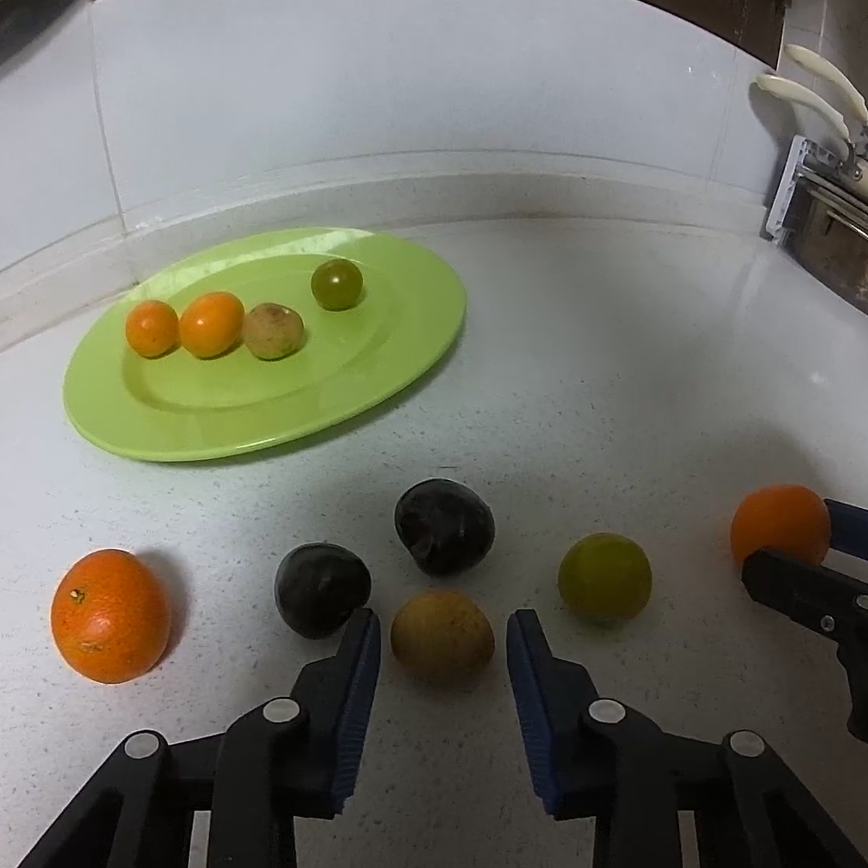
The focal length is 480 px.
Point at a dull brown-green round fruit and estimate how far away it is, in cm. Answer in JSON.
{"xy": [441, 638], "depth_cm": 11.6}
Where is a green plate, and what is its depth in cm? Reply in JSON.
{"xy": [175, 407], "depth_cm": 18.6}
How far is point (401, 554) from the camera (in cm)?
15.4
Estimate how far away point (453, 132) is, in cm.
29.4
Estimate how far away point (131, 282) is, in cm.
27.3
